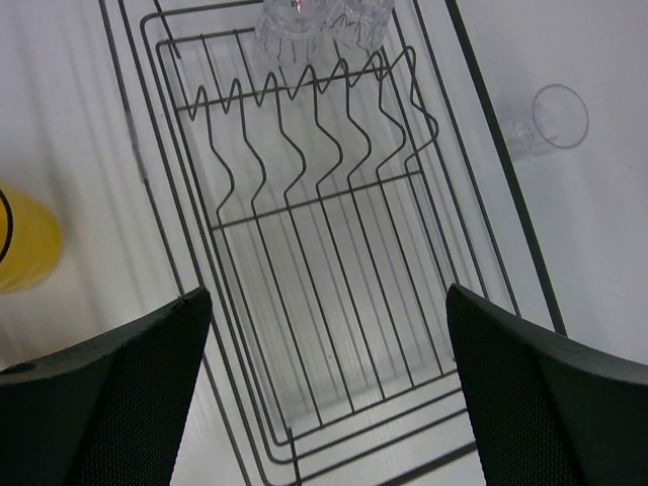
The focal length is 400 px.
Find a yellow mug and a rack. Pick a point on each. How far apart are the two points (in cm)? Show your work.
Yellow mug: pixel (20, 244), depth ≈ 26.3 cm
Rack: pixel (305, 203), depth ≈ 37.1 cm
Gap across the image ≈ 18.8 cm
Depth gap = 37.1 - 26.3 = 10.8 cm
Total distance = sqrt(gap across the image^2 + depth gap^2) = sqrt(18.8^2 + 10.8^2) = 21.7 cm
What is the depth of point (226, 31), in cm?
37.6
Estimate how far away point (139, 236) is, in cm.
34.3
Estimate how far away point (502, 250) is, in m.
0.419
